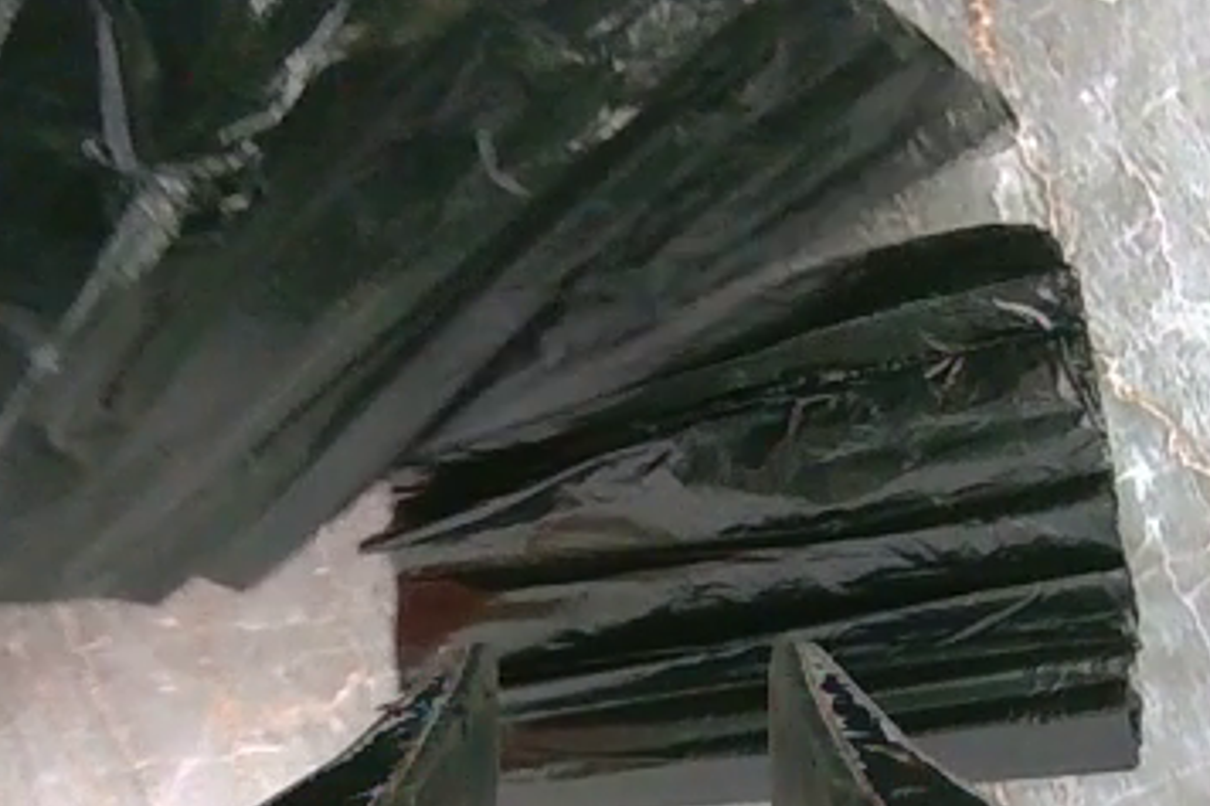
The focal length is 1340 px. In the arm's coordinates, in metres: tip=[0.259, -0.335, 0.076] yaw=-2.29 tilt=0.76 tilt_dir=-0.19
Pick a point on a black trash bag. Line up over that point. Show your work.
Black trash bag: pixel (875, 474)
Spot straight below the gripper: (799, 563)
Offset right in the image ≈ 0.011 m
Offset up in the image ≈ 0.015 m
Image right, in the arm's axes = (cos(yaw), sin(yaw)) = (cos(-2.29), sin(-2.29)) = (-0.659, -0.752)
Image up, in the arm's axes = (-sin(yaw), cos(yaw)) = (0.752, -0.659)
Move = offset right · image right + offset up · image up = 0.011 · (-0.659, -0.752) + 0.015 · (0.752, -0.659) = (0.004, -0.018) m
Goal = tip + move = (0.259, -0.335) + (0.004, -0.018) = (0.263, -0.353) m
Length of the move = √(0.004² + (-0.018)²) = 0.018 m
Lined up already (within 0.02 m)? 0.018 < 0.02, so yes
